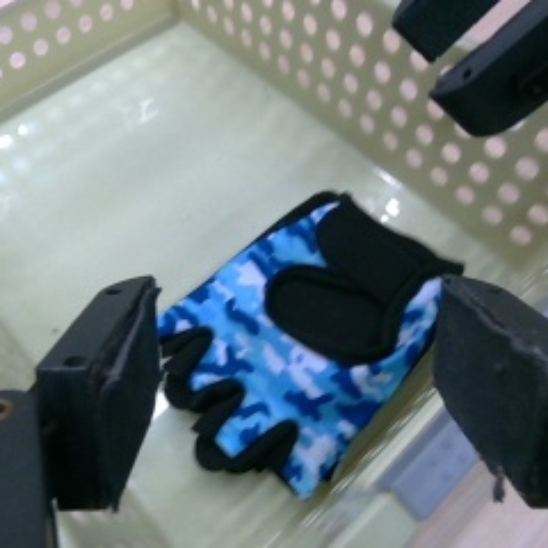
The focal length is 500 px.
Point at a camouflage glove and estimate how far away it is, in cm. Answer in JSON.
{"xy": [295, 336], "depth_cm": 19.4}
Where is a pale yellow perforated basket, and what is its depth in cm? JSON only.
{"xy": [58, 151], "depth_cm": 27.2}
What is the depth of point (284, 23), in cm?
25.3
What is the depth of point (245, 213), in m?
0.250
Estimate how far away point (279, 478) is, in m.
0.188
